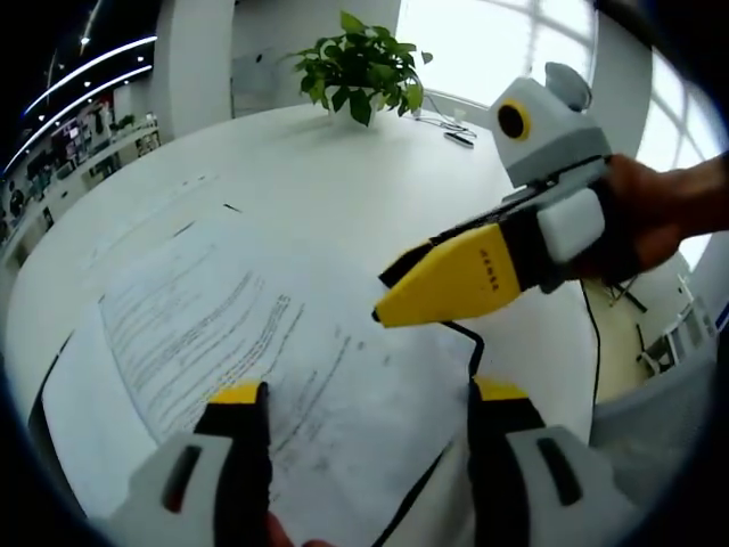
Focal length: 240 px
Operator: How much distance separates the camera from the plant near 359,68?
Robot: about 0.443 m
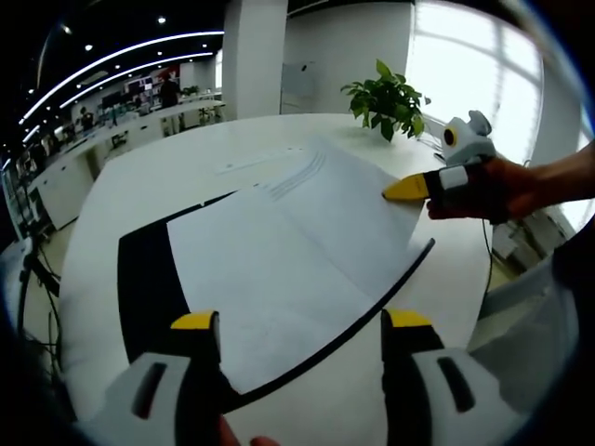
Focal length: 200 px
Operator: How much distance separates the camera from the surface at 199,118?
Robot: about 3.878 m
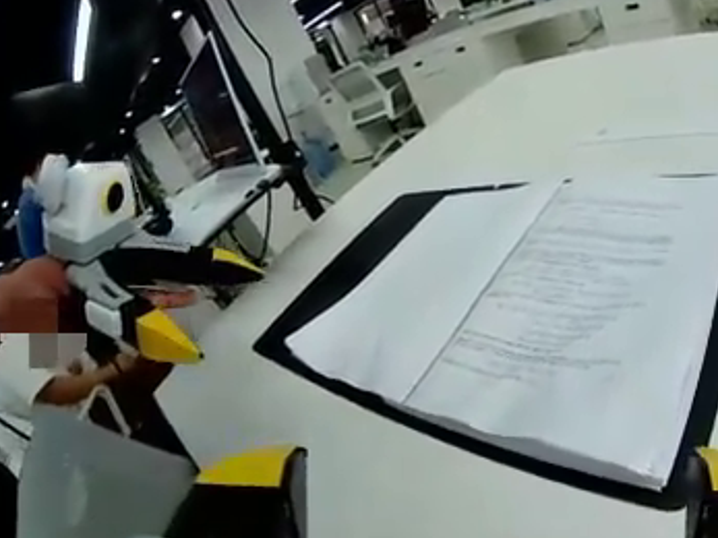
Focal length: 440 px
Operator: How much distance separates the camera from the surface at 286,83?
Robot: about 4.236 m
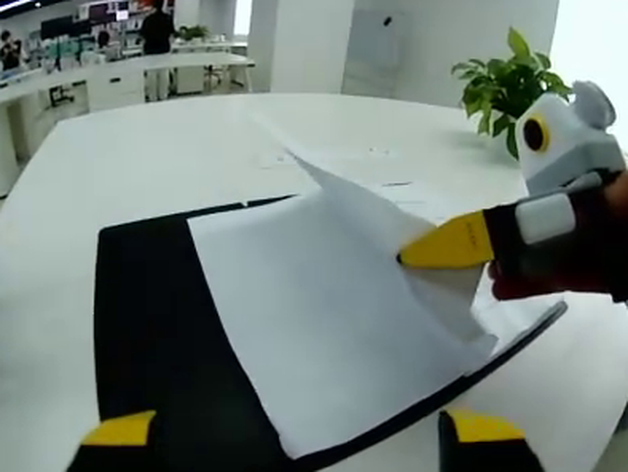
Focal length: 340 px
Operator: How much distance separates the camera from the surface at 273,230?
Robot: about 0.376 m
